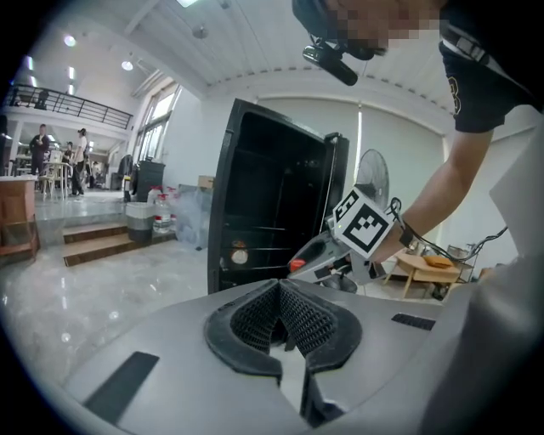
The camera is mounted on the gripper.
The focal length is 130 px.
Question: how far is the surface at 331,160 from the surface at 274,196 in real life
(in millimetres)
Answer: 362

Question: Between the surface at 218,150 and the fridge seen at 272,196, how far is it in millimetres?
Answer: 1747

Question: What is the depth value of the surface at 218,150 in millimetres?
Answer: 1855

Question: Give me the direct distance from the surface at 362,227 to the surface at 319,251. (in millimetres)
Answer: 121

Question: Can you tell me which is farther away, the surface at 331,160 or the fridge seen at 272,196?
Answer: fridge seen at 272,196

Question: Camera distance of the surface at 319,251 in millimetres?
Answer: 252

